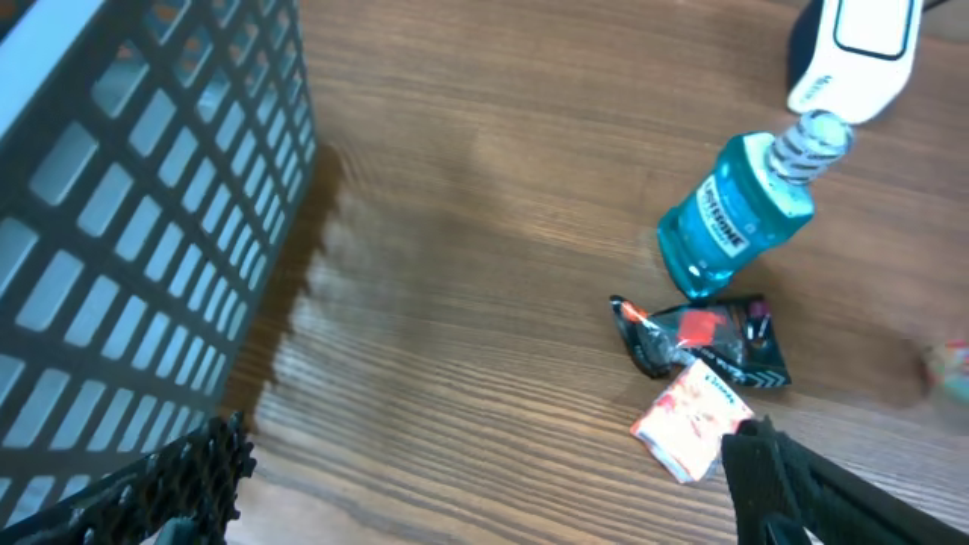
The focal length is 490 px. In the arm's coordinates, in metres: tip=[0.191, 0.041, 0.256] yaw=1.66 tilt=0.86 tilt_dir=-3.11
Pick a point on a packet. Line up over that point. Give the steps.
Packet: at (718, 332)
Where the gripper would land: (456, 474)
Offset right in the image ≈ 0.198 m
Offset up in the image ≈ 0.104 m
Image right, in the arm's axes = (cos(yaw), sin(yaw)) = (cos(1.66), sin(1.66)) = (-0.089, 0.996)
Image up, in the arm's axes = (-sin(yaw), cos(yaw)) = (-0.996, -0.089)
Move = offset right × image right + offset up × image up = 0.198 × (-0.089, 0.996) + 0.104 × (-0.996, -0.089) = (-0.121, 0.188) m
Goal = tip + move = (0.191, 0.041) + (-0.121, 0.188) = (0.070, 0.229) m
Distance to move = √((-0.121)² + 0.188²) = 0.224 m
Lined up to begin with (within 0.02 m)? 0.224 ≥ 0.02, so no
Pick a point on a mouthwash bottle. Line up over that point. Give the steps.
Mouthwash bottle: at (748, 206)
Where the gripper would land: (456, 474)
Offset right in the image ≈ 0.180 m
Offset up in the image ≈ 0.160 m
Image right, in the arm's axes = (cos(yaw), sin(yaw)) = (cos(1.66), sin(1.66)) = (-0.089, 0.996)
Image up, in the arm's axes = (-sin(yaw), cos(yaw)) = (-0.996, -0.089)
Move = offset right × image right + offset up × image up = 0.180 × (-0.089, 0.996) + 0.160 × (-0.996, -0.089) = (-0.175, 0.165) m
Goal = tip + move = (0.191, 0.041) + (-0.175, 0.165) = (0.016, 0.206) m
Distance to move = √((-0.175)² + 0.165²) = 0.241 m
Lined up to begin with (within 0.02 m)? 0.241 ≥ 0.02, so no
